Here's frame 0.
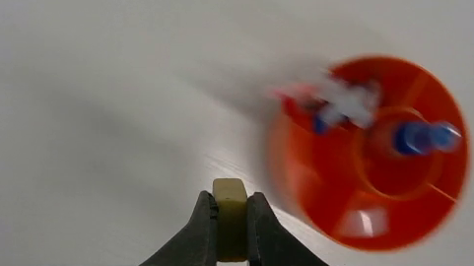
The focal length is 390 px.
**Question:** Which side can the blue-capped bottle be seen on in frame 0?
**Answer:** right

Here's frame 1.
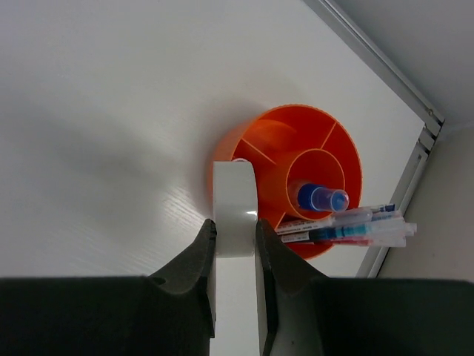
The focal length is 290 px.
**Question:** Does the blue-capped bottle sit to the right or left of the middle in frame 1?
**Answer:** right

